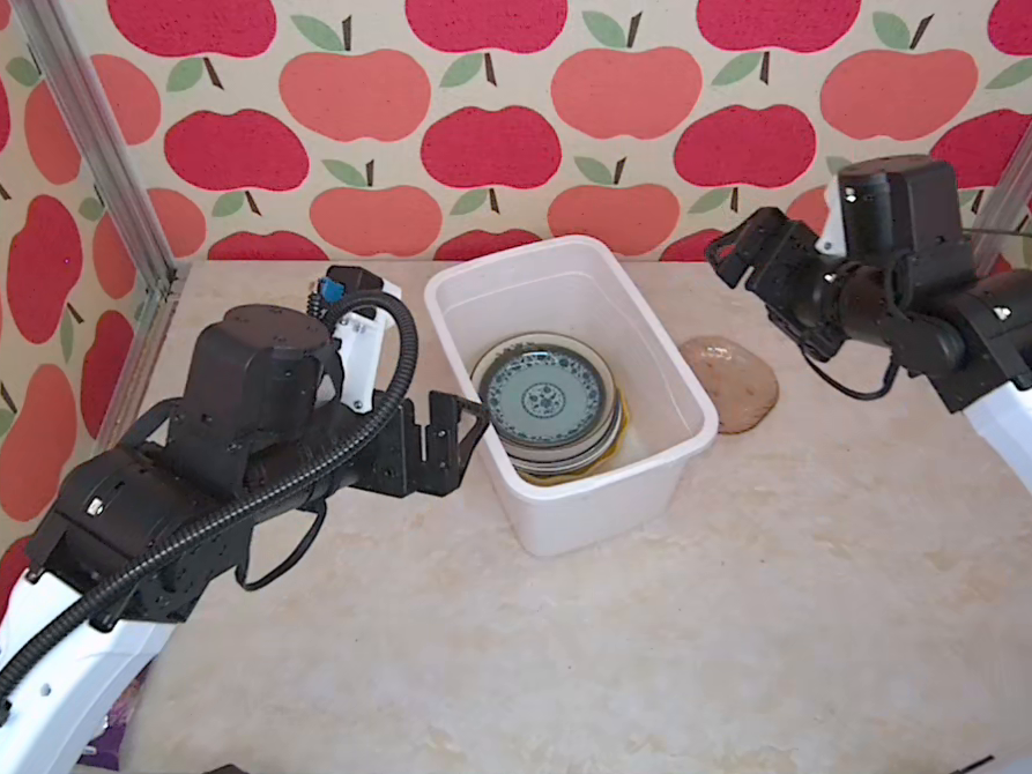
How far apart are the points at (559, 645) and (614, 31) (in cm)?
70.2
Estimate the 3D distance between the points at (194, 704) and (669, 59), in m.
0.893
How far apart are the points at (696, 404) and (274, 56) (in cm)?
64.6
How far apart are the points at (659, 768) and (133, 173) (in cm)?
97.0
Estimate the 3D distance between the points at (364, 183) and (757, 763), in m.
0.844
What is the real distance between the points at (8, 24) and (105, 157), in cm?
19.9
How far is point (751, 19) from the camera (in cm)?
99.9
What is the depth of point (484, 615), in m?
0.914
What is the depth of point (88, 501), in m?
0.412
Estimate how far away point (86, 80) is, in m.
1.021
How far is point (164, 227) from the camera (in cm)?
121.9
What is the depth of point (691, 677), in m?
0.868
